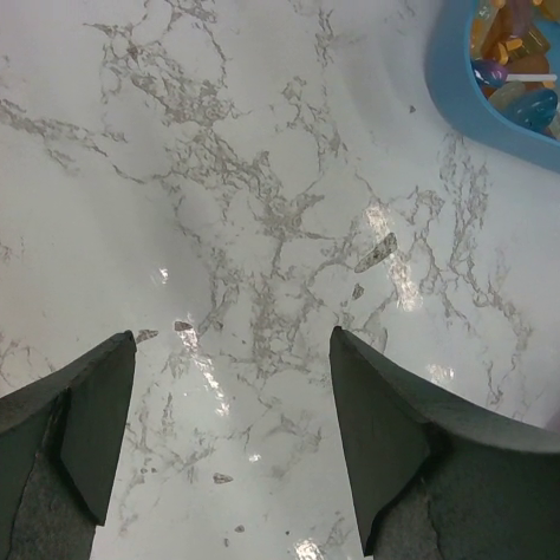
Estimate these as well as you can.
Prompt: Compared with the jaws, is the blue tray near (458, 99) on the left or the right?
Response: Right.

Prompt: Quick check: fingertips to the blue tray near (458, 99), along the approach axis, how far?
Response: 10.3 cm.

